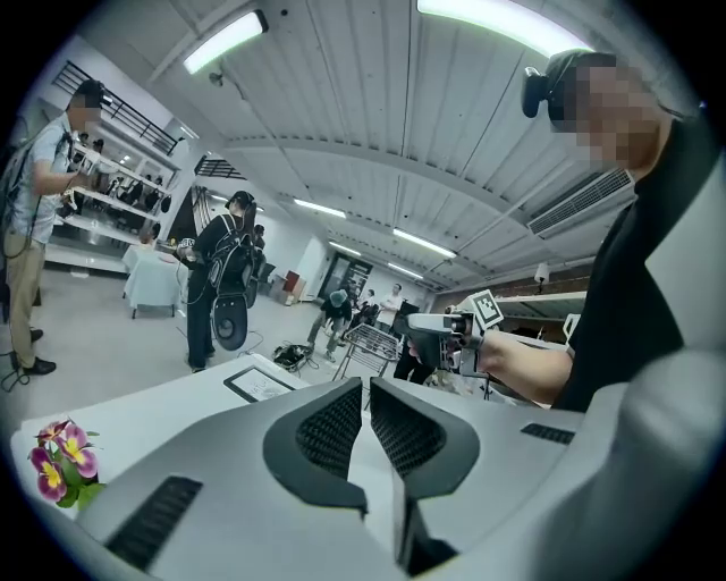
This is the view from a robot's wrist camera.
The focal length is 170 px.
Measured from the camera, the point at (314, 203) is 10.8 feet away.
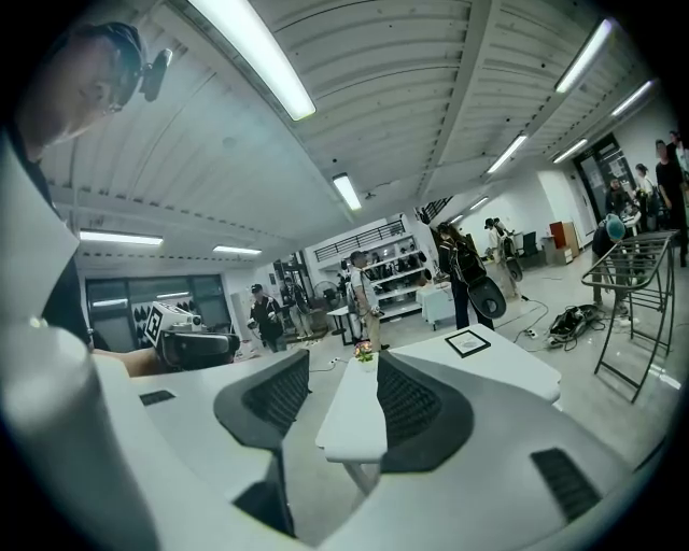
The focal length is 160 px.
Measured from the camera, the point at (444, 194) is 12.8 feet away.
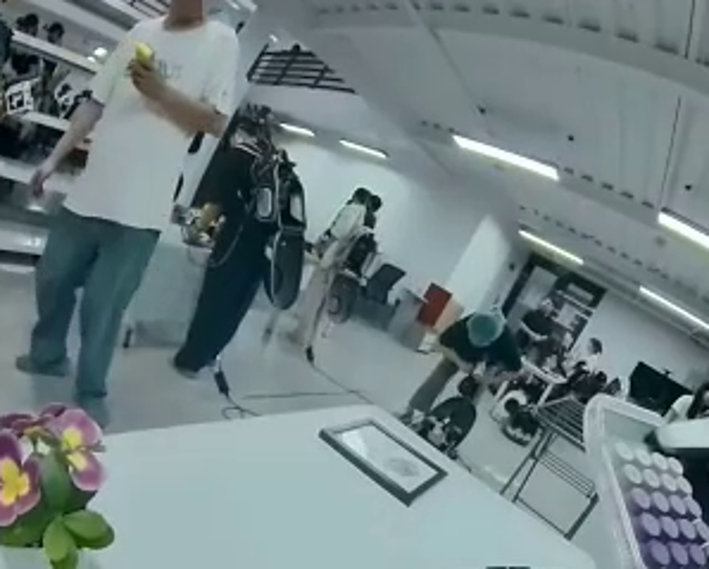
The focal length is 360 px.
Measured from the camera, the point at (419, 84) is 13.4 feet away.
